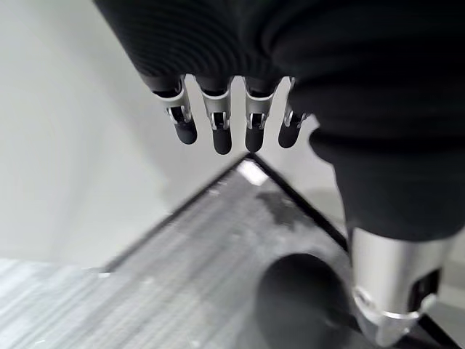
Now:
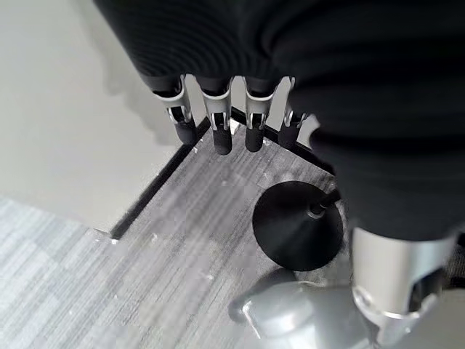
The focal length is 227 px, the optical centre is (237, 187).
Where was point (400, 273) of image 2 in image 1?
on the gripper
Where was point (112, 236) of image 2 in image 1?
[105, 268]
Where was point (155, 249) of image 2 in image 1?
[146, 294]
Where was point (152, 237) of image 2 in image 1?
[146, 280]
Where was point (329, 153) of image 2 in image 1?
on the gripper
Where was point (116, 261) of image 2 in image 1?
[102, 297]
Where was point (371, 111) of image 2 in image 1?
on the gripper
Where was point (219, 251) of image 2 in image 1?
[213, 315]
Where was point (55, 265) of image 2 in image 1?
[38, 282]
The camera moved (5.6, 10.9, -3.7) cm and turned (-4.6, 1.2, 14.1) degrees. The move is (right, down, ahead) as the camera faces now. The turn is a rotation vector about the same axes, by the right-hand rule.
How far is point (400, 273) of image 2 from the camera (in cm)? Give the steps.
Match in image 1: it moves with the camera, so can't triangulate
Depth by eye ≈ 7.9 cm
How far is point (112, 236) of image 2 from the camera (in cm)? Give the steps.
Match in image 1: (105, 268)
Lens distortion: small
Corrected for the turn = (105, 268) rotated by (4.6, -1.2, -14.1) degrees = (124, 278)
Parallax in y = 278 − 236 = 42 px
Pixels from centre = 278 − 187 = 91 px
Depth = (focal length × move down − pixels from centre × move ahead) ÷ parallax = (227 × 10.9 − 91 × (-3.7)) ÷ 42 = (2474.3 − (-336.7)) ÷ 42 = 2811 ÷ 42 = 66.9 cm
